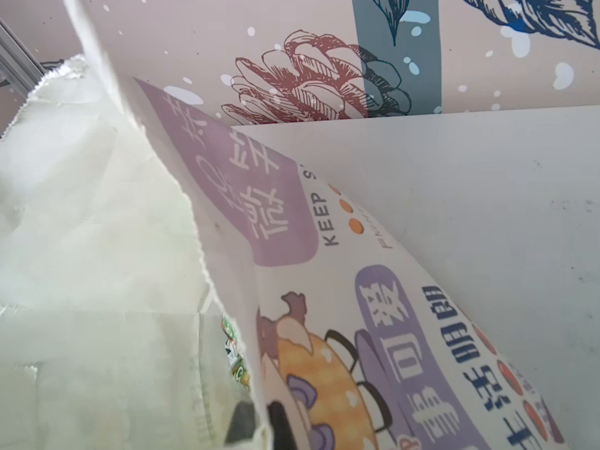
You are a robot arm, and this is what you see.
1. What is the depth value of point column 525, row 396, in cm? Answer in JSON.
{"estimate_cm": 18.7}
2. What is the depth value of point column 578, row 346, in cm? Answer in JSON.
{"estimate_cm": 29.7}
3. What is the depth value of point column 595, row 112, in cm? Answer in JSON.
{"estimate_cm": 40.2}
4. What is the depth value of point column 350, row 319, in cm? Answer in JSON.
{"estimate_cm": 14.6}
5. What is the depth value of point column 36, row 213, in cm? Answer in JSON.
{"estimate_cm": 16.3}
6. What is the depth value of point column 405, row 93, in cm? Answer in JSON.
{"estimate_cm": 46.7}
